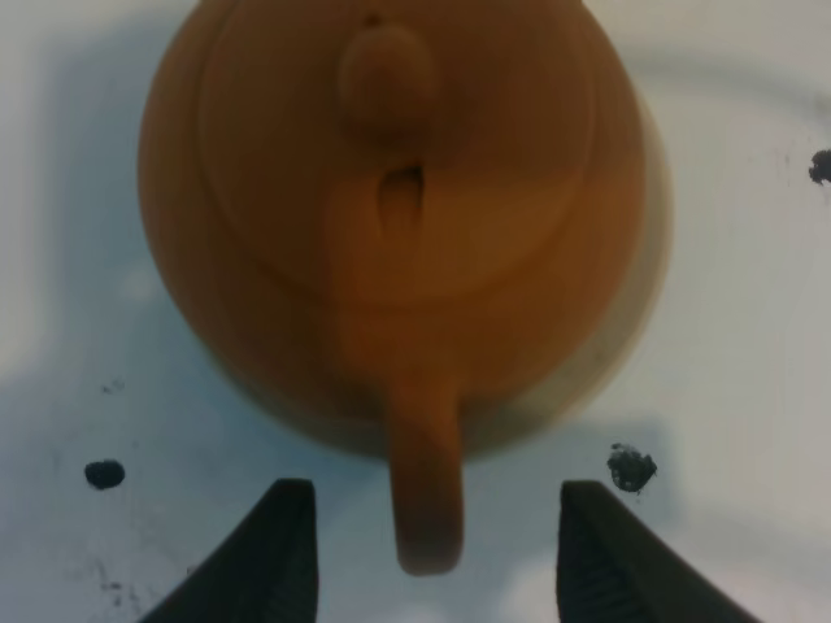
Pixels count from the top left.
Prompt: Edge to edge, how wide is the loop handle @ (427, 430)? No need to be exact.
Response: 1 cm

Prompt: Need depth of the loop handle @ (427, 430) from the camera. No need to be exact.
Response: 11 cm

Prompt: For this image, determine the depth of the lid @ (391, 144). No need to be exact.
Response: 11 cm

